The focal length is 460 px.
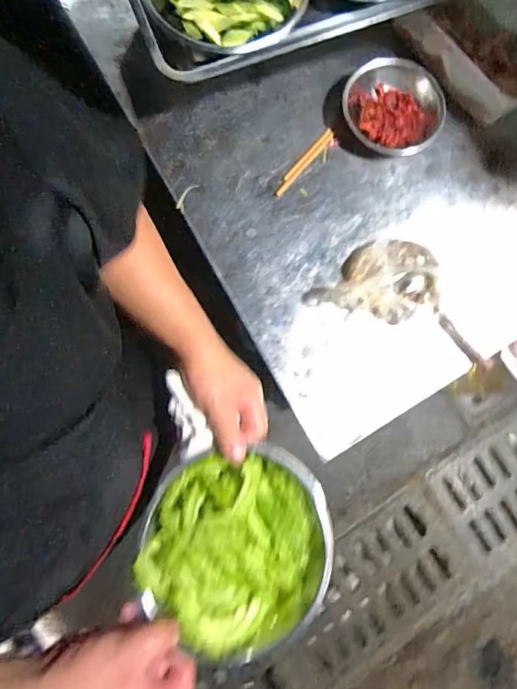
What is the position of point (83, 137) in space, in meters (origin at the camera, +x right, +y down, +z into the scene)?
(-0.264, -0.318, 0.675)

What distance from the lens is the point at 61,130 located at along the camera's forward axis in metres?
0.671

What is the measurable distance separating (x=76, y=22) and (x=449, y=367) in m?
0.770

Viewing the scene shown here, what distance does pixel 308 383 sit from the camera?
2.105 feet

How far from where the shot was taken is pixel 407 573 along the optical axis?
4.693ft

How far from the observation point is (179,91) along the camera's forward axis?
659 mm

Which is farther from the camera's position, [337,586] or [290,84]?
[337,586]

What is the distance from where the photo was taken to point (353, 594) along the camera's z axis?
148.8cm

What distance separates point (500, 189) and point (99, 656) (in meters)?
0.720

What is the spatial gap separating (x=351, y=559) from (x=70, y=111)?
4.607 feet

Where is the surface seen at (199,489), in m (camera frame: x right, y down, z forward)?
(-0.056, 0.135, 0.494)

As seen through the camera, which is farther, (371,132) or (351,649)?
(351,649)

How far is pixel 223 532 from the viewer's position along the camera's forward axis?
469mm

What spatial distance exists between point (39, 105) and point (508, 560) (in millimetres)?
1611

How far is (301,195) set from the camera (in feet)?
2.108

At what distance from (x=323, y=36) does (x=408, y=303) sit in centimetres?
35.5

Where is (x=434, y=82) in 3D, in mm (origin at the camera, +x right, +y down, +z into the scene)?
(256, -382, 604)

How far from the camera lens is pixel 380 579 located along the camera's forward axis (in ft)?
4.858

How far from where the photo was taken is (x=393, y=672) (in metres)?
1.398

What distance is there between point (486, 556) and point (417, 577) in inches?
8.06

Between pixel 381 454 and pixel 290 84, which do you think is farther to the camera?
pixel 381 454
